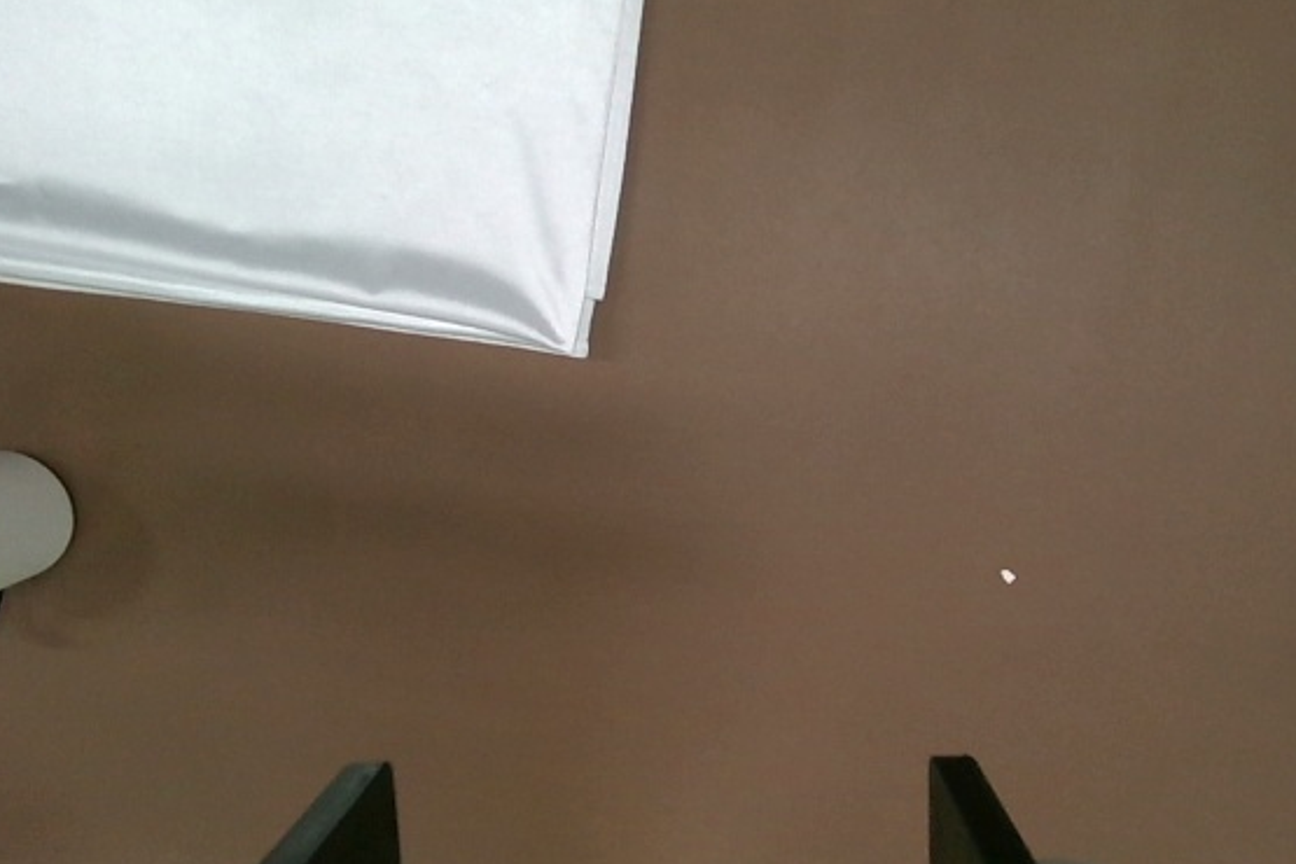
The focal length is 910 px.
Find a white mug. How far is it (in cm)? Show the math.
Location: (22, 503)
Edges: (23, 456), (23, 580)
Size in the image = 580 - 456 = 124 px
Actual size ≈ 8.0 cm
Depth = focal length * actual size / size in the image = 910 * 8.0 / 124 = 58.7 cm
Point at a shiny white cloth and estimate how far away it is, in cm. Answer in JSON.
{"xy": [311, 99], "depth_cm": 55.7}
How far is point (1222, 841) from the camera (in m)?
0.637
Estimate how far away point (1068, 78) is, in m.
0.562
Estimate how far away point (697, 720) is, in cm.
62.1
